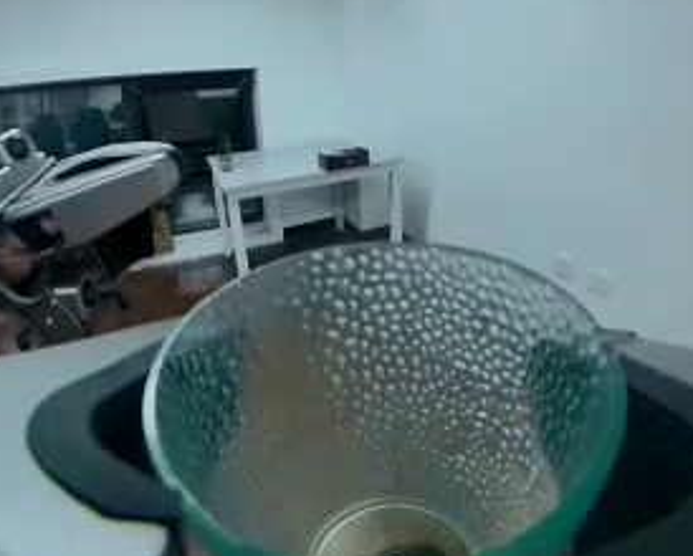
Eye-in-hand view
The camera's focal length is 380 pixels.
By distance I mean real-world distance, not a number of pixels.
Prompt: What's the straight distance from pixel (228,228) over to pixel (408,211)?
Response: 1.31 m

Prompt: Is pixel (228,228) less than 7 m away from where the picture was taken?
Response: yep

Prompt: How far is pixel (408,211) from where the picture was taken?
Response: 2.56 m

Prompt: Find the distance between pixel (545,205) and pixel (183,233).
Response: 2.62 m

Prompt: What's the depth of pixel (631,296) in this frame?
Response: 1.25 m

Prompt: Please determine how far apart pixel (613,13) and pixel (441,94) are.
Response: 1.07 m

Prompt: Let me know the depth of pixel (613,13).
Response: 0.88 m

